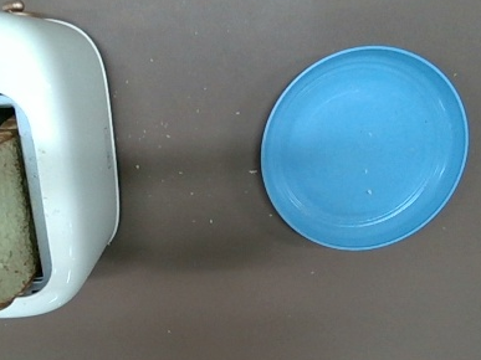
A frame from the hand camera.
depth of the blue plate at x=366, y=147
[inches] About 18.8 inches from the camera.
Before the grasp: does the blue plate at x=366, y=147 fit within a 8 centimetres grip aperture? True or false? False.
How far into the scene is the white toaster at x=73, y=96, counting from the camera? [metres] About 0.346 metres from the camera.
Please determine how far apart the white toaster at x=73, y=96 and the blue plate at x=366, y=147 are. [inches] About 11.4 inches apart.
